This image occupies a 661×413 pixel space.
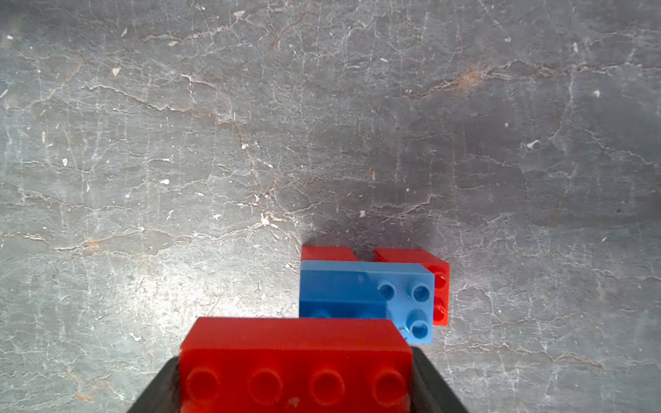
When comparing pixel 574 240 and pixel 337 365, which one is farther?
pixel 574 240

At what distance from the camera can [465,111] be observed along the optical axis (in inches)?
8.47

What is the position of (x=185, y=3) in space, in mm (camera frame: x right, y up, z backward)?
(-96, 125, -194)

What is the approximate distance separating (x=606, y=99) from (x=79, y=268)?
0.364 metres

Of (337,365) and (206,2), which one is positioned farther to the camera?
(206,2)

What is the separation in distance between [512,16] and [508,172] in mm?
92

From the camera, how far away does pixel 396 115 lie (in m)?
0.211

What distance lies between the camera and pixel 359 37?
0.206 metres

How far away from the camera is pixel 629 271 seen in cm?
23.0

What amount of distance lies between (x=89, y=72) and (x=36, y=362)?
195 millimetres

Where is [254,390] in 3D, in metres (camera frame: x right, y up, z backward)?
(-0.021, -0.047, -0.084)

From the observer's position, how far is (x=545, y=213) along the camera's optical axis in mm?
223

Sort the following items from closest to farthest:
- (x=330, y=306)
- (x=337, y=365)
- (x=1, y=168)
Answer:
(x=337, y=365)
(x=330, y=306)
(x=1, y=168)

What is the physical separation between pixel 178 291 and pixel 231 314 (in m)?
0.040

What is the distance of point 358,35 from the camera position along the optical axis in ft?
0.676

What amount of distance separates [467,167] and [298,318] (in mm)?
161

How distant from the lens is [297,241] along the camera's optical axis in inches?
8.25

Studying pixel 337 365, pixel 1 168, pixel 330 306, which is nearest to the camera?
pixel 337 365

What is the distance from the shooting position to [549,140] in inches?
8.70

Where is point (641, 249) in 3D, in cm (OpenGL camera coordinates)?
(19.7, -2.6, -23.0)

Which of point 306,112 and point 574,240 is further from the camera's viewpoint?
point 574,240

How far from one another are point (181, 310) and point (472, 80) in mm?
240

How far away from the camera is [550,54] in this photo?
0.715 ft
